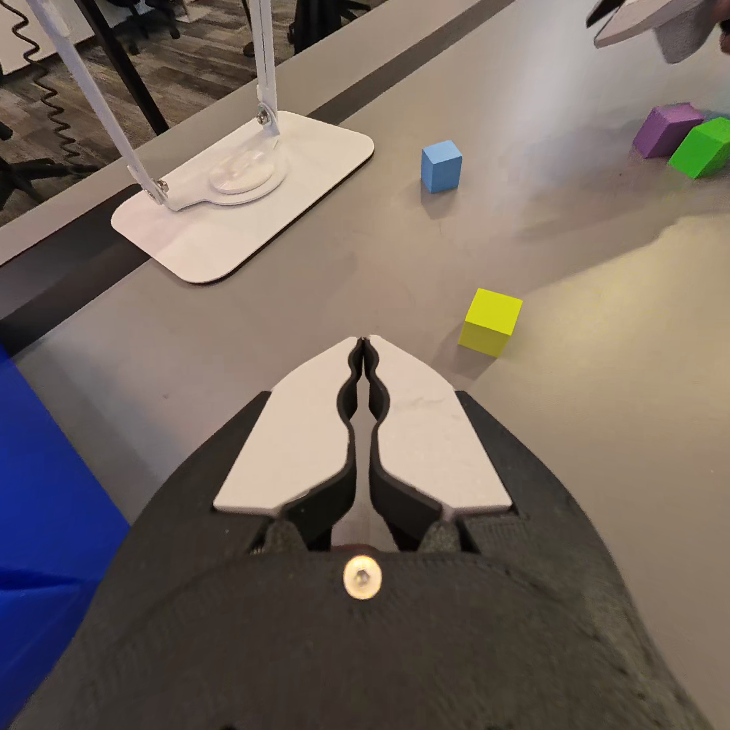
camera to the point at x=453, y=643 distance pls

approx. 42mm

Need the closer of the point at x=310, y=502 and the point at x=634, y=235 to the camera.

the point at x=310, y=502

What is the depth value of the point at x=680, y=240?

approx. 209mm

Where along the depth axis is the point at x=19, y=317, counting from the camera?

approx. 244mm

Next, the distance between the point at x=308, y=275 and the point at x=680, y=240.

approx. 260mm

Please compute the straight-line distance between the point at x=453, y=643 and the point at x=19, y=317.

approx. 360mm

